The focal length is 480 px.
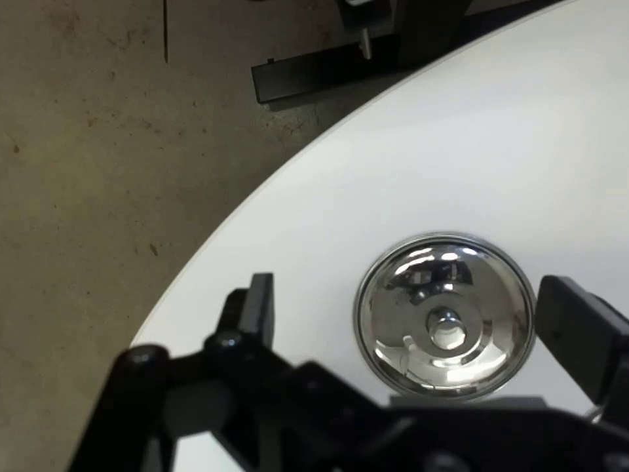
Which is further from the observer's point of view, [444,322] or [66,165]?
[66,165]

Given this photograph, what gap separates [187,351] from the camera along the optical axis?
29.0 cm

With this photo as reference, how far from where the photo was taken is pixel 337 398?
90 mm

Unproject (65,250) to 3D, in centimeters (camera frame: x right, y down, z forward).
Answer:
(-58.7, 3.5, 113.3)

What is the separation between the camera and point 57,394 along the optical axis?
120.7 centimetres

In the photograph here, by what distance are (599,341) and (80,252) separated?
3.865ft

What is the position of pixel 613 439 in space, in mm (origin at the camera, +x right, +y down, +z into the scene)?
(48, 33, 77)

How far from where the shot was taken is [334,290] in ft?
0.892

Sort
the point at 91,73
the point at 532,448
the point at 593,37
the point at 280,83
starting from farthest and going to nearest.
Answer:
the point at 91,73 → the point at 280,83 → the point at 593,37 → the point at 532,448

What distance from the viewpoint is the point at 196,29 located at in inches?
40.10

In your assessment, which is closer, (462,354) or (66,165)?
(462,354)

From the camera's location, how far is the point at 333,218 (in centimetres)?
26.6

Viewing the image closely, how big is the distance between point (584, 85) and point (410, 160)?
0.092 meters

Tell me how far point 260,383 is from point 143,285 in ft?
3.612

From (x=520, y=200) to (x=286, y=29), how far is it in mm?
872

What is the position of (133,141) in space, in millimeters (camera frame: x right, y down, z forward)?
(-402, -209, 1068)

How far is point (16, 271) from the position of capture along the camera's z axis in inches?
45.86

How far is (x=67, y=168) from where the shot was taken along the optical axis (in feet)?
3.616

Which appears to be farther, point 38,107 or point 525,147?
point 38,107

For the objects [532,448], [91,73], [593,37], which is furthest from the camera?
[91,73]

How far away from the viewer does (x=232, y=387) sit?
0.106 metres

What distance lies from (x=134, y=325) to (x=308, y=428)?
1.157 meters

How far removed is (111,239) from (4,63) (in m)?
0.467
